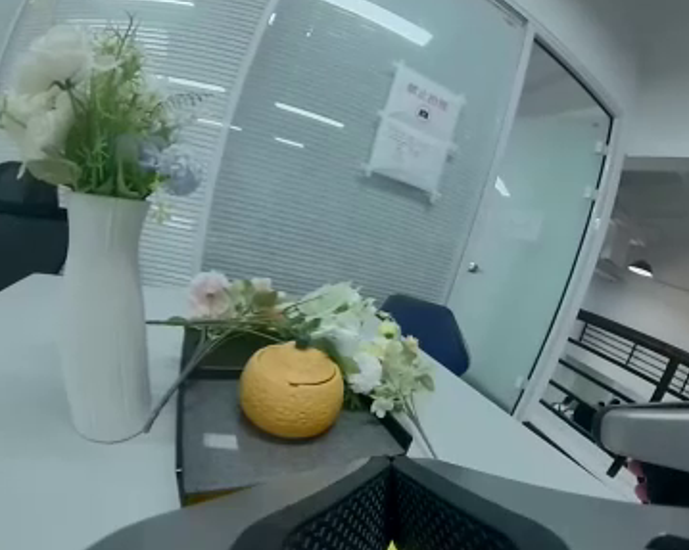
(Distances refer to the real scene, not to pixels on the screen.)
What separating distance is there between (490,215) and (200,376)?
2.217 metres

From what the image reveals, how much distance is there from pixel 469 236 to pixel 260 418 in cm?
131.0

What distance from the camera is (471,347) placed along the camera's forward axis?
2.035 metres

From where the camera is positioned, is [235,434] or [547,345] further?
[547,345]

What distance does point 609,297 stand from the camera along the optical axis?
307.6 centimetres

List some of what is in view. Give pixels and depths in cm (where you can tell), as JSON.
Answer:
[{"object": "vase", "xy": [100, 319]}, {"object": "round yellow container", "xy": [292, 391], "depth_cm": 22.2}]

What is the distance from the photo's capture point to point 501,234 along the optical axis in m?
1.950

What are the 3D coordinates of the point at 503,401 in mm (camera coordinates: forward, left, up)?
(1767, -1146, -910)

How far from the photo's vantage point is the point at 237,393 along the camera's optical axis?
27.9 centimetres

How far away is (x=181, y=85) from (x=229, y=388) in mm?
1110

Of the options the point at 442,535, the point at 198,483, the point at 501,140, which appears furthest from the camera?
the point at 501,140

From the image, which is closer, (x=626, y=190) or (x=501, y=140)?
(x=501, y=140)

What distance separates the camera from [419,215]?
48.24 inches

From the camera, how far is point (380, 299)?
1258mm

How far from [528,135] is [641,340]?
1.643 m

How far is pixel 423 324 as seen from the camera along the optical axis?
1.015 m

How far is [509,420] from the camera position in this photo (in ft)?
1.429

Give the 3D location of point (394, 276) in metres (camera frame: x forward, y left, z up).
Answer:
(1.255, -0.217, -0.006)
